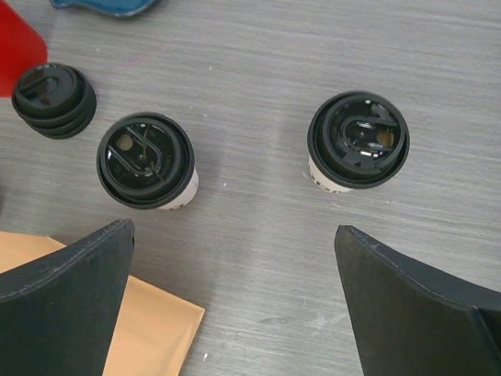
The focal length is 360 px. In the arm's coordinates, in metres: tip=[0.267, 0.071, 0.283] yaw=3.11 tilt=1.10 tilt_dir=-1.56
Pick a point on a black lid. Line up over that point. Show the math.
Black lid: pixel (358, 133)
Spot straight below the gripper: (253, 257)
Gap right in the picture: about 0.093 m
Gap up in the picture: about 0.100 m
Picture right, in the arm's axes = (cos(yaw), sin(yaw)) = (cos(3.11), sin(3.11)) = (-1.000, 0.032)
Picture up, in the arm's axes = (-sin(yaw), cos(yaw)) = (-0.032, -1.000)
Move = gap right * picture right + gap up * picture up = 0.093 * (-1.000, 0.032) + 0.100 * (-0.032, -1.000) = (-0.096, -0.097) m
Target = tip + move = (0.267, 0.071) + (-0.096, -0.097) = (0.171, -0.026) m
Length of the move = sqrt((-0.096)^2 + (-0.097)^2) = 0.136 m
Lined up before moving (within 0.02 m)? 0.136 >= 0.02, so no
